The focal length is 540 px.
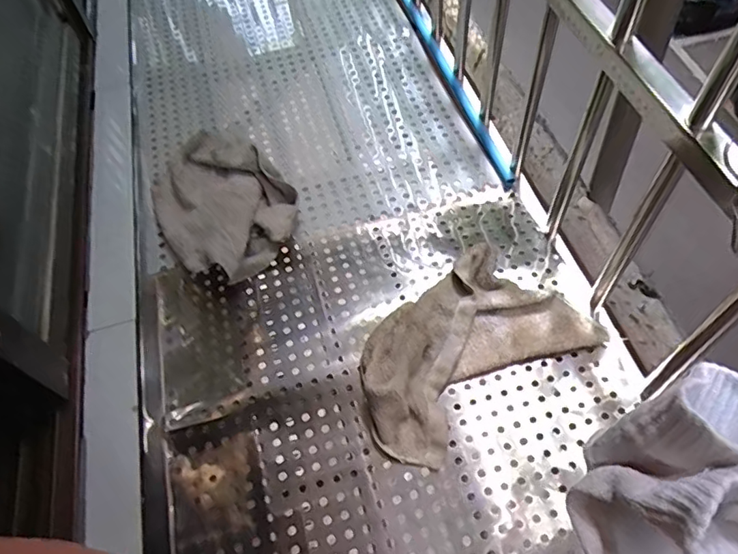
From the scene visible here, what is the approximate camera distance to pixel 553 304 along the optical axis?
623 millimetres

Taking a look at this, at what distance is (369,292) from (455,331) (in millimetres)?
122

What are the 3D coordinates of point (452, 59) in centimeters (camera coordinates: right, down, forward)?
(14.0, -36.6, 90.2)

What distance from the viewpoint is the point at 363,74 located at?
929 millimetres

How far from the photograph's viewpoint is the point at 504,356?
0.597 m

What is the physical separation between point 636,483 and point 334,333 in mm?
420

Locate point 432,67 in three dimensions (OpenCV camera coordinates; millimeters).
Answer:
(109, -361, 924)

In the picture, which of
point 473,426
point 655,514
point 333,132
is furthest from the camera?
point 333,132

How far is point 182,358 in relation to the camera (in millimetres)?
640

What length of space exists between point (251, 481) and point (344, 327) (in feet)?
0.650

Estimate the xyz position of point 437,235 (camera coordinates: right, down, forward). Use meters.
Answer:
(0.093, -0.057, 0.732)

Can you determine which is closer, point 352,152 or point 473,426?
point 473,426

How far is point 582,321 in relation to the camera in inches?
24.00

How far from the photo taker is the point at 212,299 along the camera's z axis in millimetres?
681

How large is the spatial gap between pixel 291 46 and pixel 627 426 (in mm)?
899

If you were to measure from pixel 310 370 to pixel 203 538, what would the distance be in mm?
200

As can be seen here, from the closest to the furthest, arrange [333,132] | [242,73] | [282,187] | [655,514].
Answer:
1. [655,514]
2. [282,187]
3. [333,132]
4. [242,73]

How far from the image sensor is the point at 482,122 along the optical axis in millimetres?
815

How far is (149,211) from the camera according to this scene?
811 mm

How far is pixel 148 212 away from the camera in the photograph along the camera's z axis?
81.2 cm

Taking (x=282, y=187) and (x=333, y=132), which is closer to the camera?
(x=282, y=187)

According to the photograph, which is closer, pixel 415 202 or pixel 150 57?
pixel 415 202

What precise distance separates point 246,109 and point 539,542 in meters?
0.737
